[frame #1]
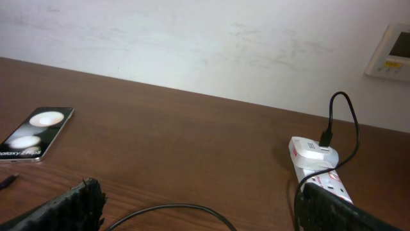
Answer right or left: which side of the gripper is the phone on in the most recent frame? left
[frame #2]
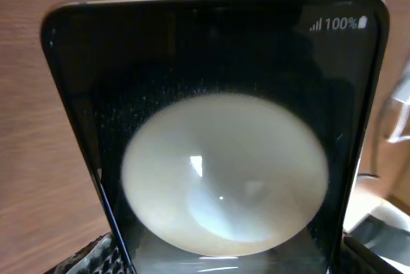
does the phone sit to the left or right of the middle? left
